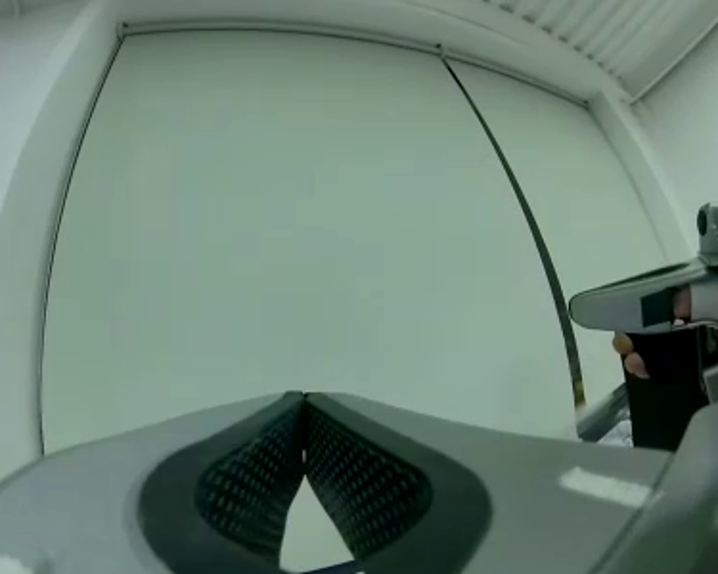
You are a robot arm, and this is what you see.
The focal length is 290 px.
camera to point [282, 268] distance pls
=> roughly 75.4 cm
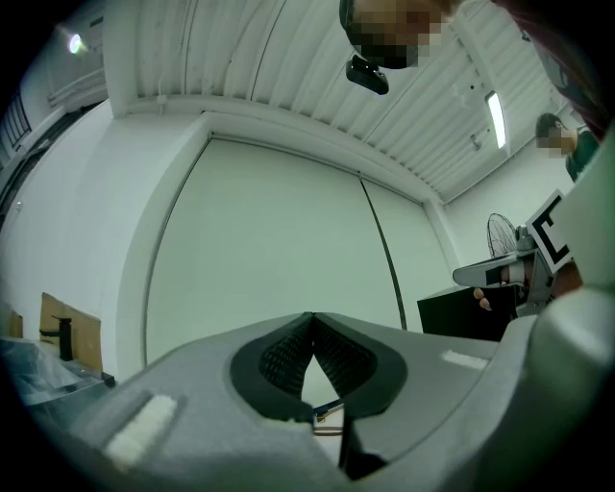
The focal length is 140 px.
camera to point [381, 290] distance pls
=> roughly 110.9 cm
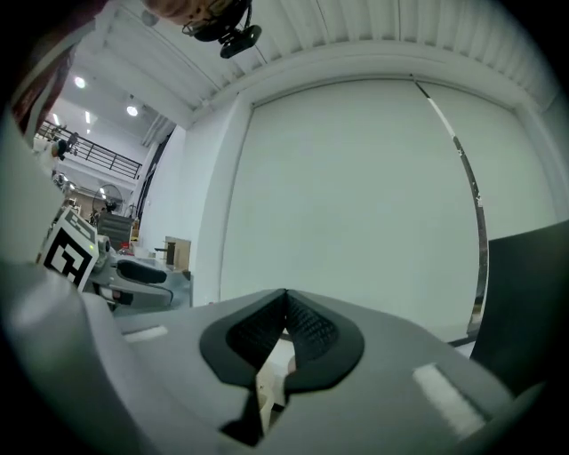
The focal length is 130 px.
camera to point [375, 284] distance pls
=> roughly 56.7 cm
